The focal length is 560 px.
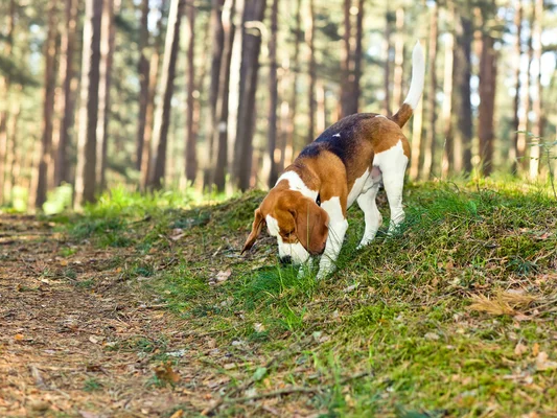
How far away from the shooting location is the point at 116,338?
4.72m

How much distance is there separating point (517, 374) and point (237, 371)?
1.82 m

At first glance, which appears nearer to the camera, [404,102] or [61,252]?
[404,102]

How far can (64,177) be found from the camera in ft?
78.7

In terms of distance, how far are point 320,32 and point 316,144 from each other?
94.2 feet

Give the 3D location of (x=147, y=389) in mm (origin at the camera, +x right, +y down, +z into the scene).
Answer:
(-854, 1180, 3713)

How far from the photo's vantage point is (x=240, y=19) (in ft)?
45.9

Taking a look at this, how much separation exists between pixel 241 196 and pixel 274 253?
220 centimetres

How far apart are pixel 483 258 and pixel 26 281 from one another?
4736mm

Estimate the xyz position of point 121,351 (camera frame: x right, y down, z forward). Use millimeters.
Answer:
(-1225, 1116, 4441)

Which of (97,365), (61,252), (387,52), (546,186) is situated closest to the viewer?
(97,365)

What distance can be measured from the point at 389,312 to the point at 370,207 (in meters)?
2.18

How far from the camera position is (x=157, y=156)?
1490 cm

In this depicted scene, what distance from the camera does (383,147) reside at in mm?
5931

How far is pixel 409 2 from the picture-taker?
3228cm

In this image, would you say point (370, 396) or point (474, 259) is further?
point (474, 259)

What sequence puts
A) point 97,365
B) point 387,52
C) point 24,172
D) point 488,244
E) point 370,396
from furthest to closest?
point 24,172
point 387,52
point 488,244
point 97,365
point 370,396

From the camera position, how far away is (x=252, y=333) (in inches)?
179

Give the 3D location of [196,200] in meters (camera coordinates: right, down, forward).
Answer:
(-1.54, -0.17, 10.72)

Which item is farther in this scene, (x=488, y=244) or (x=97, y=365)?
(x=488, y=244)

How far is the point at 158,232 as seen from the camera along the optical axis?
8.10 meters

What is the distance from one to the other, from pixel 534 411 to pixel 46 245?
727 cm

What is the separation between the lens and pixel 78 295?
5.92 m
